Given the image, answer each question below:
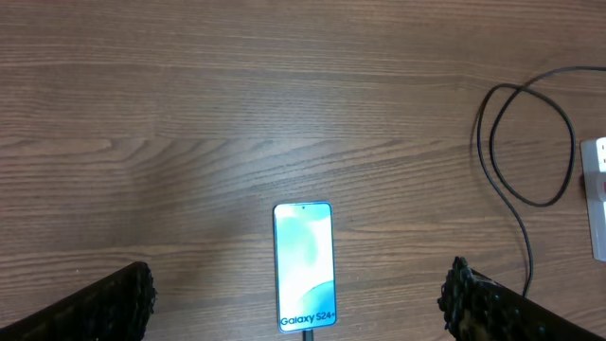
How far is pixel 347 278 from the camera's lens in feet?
1.350

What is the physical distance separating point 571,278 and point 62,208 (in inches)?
29.38

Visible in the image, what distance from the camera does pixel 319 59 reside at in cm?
42.2

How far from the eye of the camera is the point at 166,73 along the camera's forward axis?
0.371 meters

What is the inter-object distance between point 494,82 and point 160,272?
56.0 centimetres

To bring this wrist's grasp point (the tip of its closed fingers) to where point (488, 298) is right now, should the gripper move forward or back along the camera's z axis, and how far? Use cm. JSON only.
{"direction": "back", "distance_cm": 1.8}

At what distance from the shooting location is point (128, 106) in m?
0.359

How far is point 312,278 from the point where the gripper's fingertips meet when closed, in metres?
0.314

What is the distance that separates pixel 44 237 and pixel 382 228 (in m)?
0.402

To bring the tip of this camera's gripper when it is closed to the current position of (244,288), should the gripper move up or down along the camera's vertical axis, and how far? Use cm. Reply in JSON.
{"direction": "down", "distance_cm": 11.1}

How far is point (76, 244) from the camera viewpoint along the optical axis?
336mm

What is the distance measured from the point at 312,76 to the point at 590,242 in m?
0.552

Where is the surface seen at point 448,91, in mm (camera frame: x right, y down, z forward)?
(222, -123, 471)

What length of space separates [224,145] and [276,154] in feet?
0.213

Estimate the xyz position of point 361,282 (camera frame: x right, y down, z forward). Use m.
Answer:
(0.078, 0.151, 0.416)

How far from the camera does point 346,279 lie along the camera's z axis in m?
0.411

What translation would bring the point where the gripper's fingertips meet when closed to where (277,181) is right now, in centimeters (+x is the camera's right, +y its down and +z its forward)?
(-3.2, -2.1, 30.1)

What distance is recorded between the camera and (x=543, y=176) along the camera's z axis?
0.507 meters

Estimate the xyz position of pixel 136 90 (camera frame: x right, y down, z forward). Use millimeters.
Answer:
(-198, -95, 362)

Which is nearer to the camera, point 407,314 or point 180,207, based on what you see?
point 180,207

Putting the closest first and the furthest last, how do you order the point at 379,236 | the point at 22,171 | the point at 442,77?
the point at 22,171
the point at 379,236
the point at 442,77

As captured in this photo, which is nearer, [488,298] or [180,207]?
[488,298]

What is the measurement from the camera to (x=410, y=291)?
1.422ft

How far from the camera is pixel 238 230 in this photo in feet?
1.247

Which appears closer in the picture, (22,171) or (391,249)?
(22,171)

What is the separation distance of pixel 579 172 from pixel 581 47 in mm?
227

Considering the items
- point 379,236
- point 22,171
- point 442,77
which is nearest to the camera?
point 22,171
